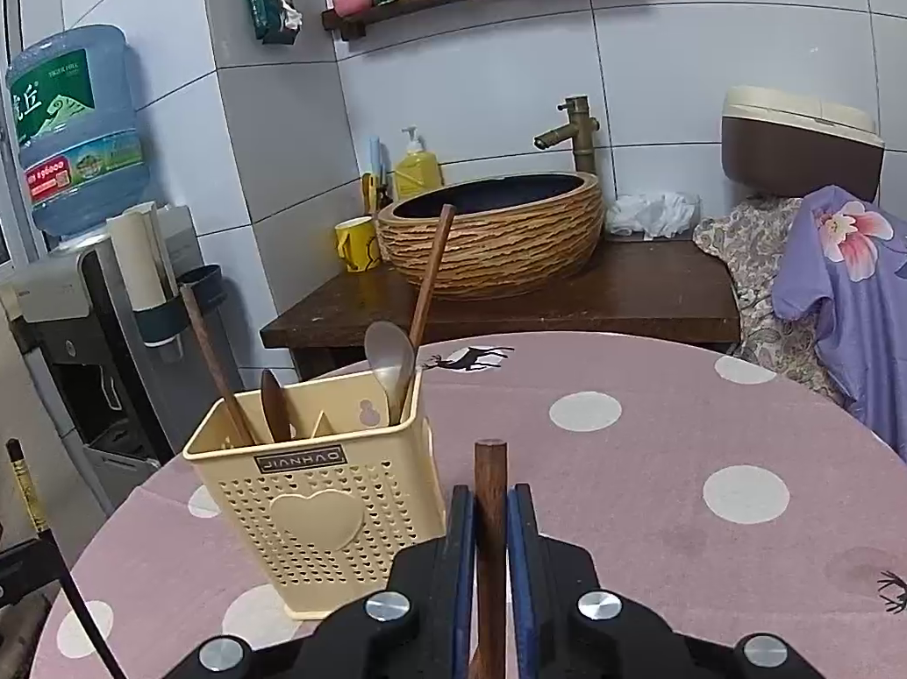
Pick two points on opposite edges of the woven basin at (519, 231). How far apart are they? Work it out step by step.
Actual span: about 35.7 cm
Edges: (383, 253), (602, 222)
Span in pixels = sqrt((602 - 383)^2 + (253 - 222)^2) = 221 px
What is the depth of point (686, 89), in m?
0.93
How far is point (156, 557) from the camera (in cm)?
41.3
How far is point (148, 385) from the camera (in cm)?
84.5
